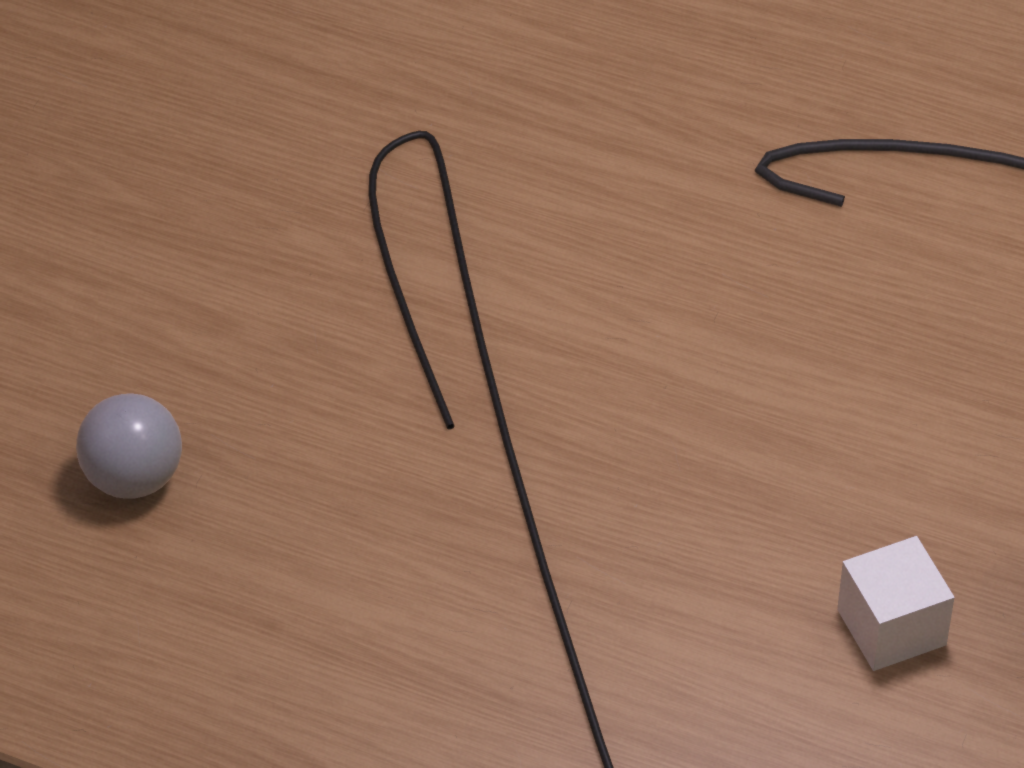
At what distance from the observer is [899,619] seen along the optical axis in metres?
1.254

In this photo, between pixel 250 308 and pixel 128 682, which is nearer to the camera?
pixel 128 682

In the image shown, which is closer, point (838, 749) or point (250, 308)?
point (838, 749)

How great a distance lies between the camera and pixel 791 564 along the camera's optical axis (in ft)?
4.291

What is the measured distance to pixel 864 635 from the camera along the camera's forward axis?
1272 millimetres

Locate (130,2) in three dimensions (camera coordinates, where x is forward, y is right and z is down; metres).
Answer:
(1.515, -0.176, -0.176)

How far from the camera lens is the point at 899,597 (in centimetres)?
125.8

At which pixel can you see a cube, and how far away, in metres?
[895,603], 1.256 metres

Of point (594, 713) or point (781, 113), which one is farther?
point (781, 113)

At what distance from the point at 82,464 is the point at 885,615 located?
325mm

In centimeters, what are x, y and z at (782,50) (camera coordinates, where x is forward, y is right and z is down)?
(149.2, 12.3, -15.1)

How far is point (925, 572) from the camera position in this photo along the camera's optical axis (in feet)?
4.152

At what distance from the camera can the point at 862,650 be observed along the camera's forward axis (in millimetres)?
1280

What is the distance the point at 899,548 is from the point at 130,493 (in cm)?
30.6

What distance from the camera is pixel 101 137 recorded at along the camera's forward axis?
57.51 inches

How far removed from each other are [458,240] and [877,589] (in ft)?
0.870

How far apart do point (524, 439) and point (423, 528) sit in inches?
2.40

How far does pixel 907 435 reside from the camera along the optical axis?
53.12 inches
